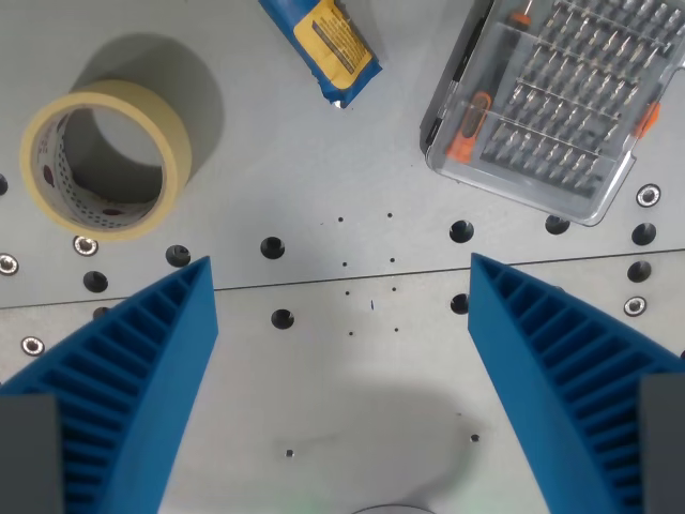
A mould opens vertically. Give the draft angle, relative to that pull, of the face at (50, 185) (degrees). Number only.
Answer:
4
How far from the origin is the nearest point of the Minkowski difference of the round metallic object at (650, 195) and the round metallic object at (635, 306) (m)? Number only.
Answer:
0.074
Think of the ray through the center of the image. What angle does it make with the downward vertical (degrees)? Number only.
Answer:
24
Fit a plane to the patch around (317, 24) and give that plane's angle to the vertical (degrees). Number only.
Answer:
85
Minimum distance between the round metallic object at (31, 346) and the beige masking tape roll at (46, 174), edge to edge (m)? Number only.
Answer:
0.132
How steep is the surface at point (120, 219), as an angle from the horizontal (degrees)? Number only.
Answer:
89
